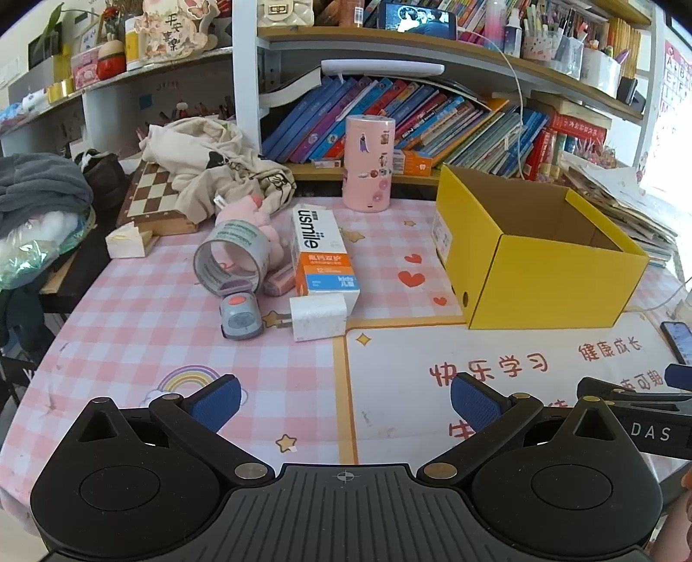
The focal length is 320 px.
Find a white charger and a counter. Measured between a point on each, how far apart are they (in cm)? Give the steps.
White charger: pixel (318, 317), depth ≈ 29.5 cm
Counter: pixel (130, 346), depth ≈ 29.4 cm
Gap across the image ≈ 21.4 cm
Depth gap = 29.5 − 29.4 = 0.1 cm
Total distance = √(gap across the image² + depth gap²) = √(21.4² + 0.1²) = 21.4 cm
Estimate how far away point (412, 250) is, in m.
0.46
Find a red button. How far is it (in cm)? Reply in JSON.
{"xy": [238, 301], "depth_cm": 29.7}
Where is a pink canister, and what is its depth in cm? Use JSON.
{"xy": [369, 164], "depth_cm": 49.4}
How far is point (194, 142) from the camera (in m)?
0.43
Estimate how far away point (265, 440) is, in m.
0.23
